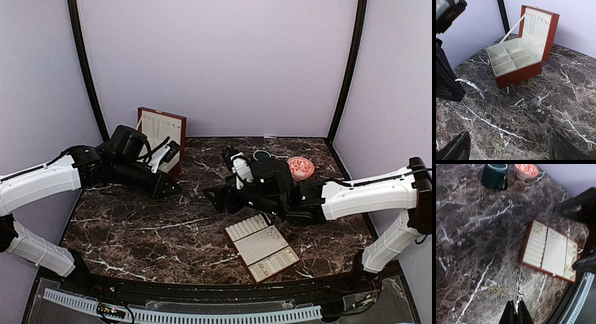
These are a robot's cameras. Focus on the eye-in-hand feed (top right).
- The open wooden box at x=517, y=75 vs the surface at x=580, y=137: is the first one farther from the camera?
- Yep
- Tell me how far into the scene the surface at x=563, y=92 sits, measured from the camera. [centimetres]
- 36.2 centimetres
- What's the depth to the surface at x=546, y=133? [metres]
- 0.279 metres
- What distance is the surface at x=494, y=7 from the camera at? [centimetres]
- 64.8 centimetres
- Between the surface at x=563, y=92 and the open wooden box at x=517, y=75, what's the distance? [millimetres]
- 169 millimetres
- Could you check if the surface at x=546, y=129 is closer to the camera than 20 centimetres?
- Nope
